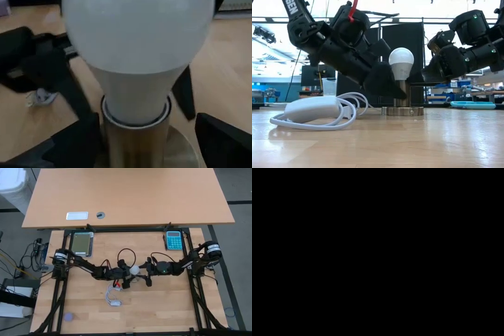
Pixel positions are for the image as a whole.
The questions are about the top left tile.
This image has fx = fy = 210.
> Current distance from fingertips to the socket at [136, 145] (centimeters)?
1.9cm
